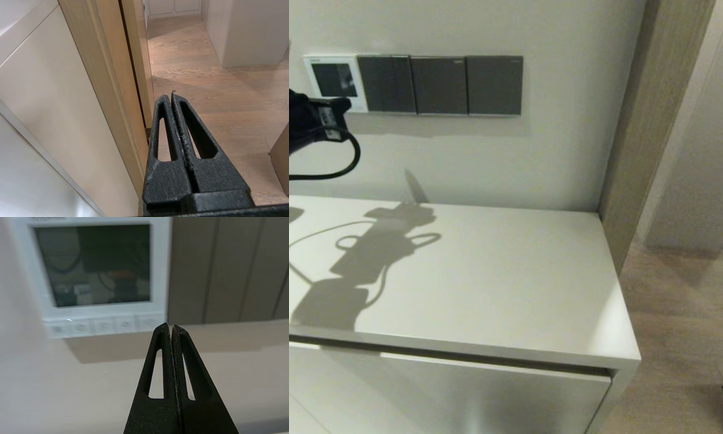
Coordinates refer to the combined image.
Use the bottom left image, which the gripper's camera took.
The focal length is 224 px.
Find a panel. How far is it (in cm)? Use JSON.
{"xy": [93, 314], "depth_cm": 15.8}
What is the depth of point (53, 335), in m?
0.163
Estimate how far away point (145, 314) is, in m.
0.162
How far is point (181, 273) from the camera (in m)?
0.150
